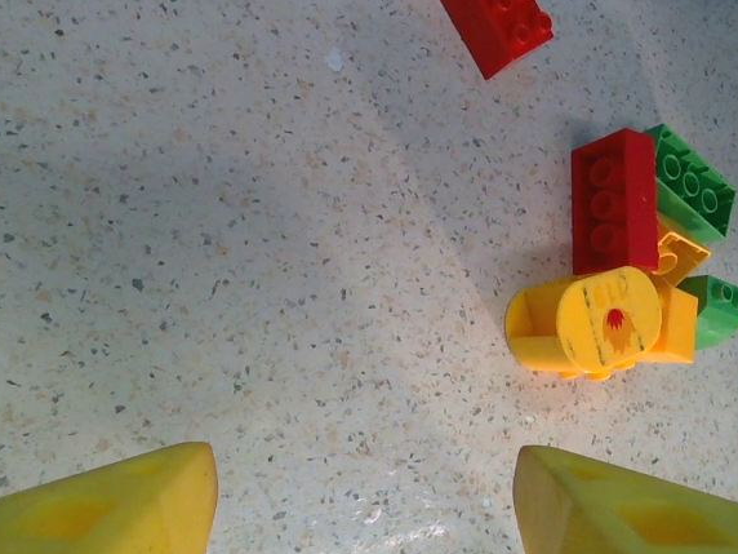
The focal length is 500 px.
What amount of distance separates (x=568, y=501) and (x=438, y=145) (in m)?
0.18

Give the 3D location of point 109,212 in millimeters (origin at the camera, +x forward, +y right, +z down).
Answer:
(161, -85, -21)

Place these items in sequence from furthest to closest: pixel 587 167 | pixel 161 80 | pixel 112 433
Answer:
pixel 587 167, pixel 161 80, pixel 112 433

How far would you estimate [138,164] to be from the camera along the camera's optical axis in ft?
0.55

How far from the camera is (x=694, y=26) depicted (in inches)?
12.55

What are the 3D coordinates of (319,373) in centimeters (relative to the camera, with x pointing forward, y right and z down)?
(18.5, -1.8, 3.6)

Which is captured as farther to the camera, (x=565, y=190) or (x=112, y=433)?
(x=565, y=190)

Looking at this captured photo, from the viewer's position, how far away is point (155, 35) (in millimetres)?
175

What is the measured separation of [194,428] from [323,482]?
5.1 centimetres

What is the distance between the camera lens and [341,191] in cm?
19.8

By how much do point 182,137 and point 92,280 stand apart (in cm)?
5.8

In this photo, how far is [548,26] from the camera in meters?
0.23

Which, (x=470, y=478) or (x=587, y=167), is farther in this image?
(x=587, y=167)

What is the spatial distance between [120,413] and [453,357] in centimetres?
12.7

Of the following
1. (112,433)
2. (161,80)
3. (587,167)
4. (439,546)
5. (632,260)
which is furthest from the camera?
(587,167)

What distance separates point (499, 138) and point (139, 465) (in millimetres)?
210

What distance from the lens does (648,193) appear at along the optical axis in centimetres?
23.1

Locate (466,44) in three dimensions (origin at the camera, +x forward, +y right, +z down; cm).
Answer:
(23.5, 4.5, -10.8)

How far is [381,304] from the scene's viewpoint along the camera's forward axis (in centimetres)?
20.0

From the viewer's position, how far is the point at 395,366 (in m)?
0.20

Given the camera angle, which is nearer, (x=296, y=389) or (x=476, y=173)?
(x=296, y=389)

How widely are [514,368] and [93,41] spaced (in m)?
0.21

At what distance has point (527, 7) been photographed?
0.748 feet
